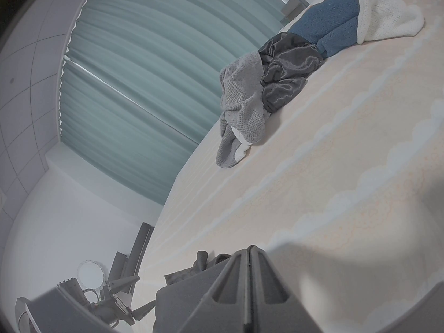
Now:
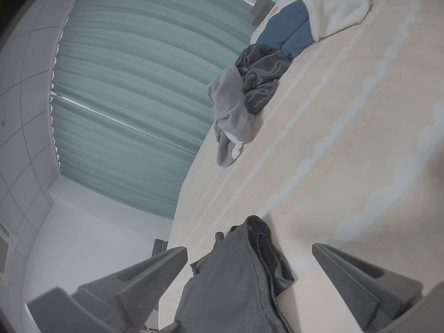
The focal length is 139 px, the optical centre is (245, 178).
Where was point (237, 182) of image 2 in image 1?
[235, 192]
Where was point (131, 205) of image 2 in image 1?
[125, 184]
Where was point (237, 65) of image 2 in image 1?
[261, 52]
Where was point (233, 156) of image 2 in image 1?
[236, 158]
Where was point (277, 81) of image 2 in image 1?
[305, 78]
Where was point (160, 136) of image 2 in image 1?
[165, 119]
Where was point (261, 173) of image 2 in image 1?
[270, 192]
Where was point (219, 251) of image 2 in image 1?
[198, 280]
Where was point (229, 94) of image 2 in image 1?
[246, 82]
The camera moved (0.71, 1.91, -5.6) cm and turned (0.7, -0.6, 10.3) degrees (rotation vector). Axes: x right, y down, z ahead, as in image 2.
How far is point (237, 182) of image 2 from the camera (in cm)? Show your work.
In image 1: (235, 192)
Lens distortion: small
With the camera's turn undone = (235, 192) rotated by (-0.7, 0.6, -10.3) degrees = (239, 195)
Parallax in y = 195 - 182 = 13 px
Pixels from centre = 195 - 178 = 17 px
Depth = (focal length · move down - pixels from centre · move ahead) / parallax = (139 · 1.91 - 17 · (-5.6)) / 13 = (265.49 - (-95.2)) / 13 = 360.69 / 13 = 27.7 cm
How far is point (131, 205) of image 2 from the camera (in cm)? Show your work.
In image 1: (125, 184)
Lens distortion: too large to triangulate
Depth ≈ 209.5 cm
